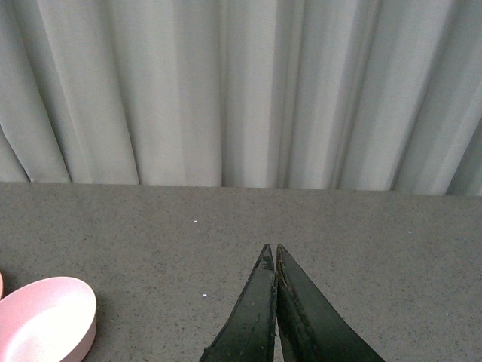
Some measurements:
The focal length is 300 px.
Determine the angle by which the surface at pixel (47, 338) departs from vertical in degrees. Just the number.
84

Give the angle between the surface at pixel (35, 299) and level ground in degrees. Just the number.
66

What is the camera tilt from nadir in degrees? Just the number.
58

